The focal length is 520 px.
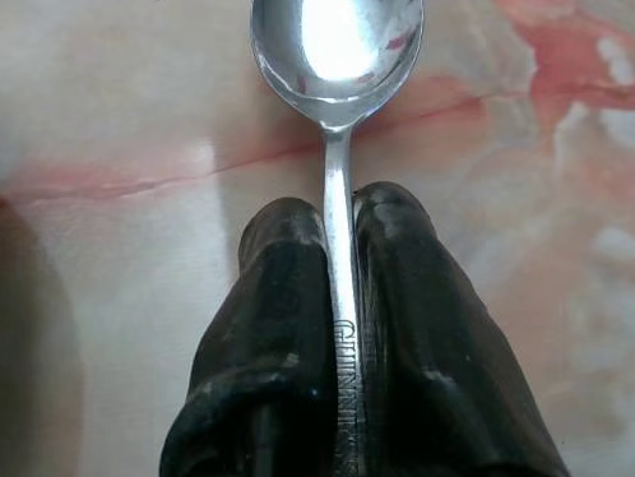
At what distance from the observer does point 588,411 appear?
4.13 inches

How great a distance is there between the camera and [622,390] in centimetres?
10.8

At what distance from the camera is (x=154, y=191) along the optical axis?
12.1 centimetres

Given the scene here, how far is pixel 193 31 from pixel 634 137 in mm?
136

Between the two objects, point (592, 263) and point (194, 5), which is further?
point (194, 5)

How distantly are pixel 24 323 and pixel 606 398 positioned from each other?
0.121 metres

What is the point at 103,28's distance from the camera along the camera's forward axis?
5.96 inches

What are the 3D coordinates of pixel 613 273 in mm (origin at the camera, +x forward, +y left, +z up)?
(125, -73, -9)

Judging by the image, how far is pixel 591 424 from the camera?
104 mm

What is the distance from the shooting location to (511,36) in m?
0.174

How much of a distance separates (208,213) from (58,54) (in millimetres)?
71

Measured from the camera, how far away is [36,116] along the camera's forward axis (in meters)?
0.129

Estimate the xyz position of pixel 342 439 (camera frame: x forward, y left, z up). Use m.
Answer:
(0.070, -0.003, -0.028)

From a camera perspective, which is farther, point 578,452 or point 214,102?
point 214,102

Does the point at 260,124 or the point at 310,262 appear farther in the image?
the point at 260,124

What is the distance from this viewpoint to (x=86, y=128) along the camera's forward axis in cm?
13.0

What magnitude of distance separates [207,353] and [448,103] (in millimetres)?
113
